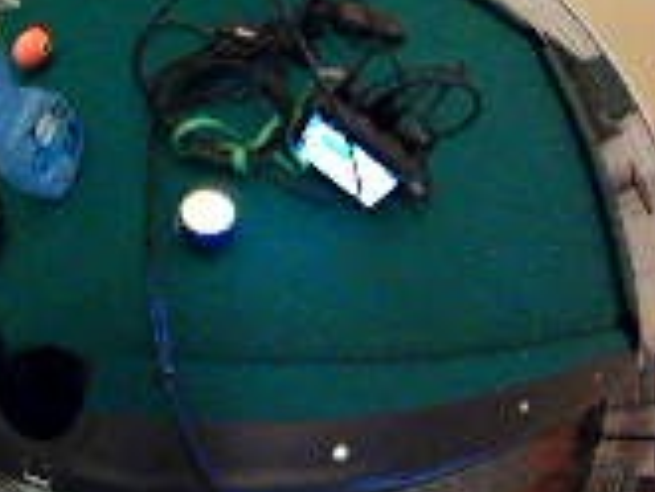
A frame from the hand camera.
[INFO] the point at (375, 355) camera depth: 33.9 centimeters
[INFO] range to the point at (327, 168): 35.6 centimeters
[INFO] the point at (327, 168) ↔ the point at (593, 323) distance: 59.8 centimeters
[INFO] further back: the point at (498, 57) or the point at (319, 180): the point at (498, 57)
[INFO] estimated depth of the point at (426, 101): 47.7 centimeters
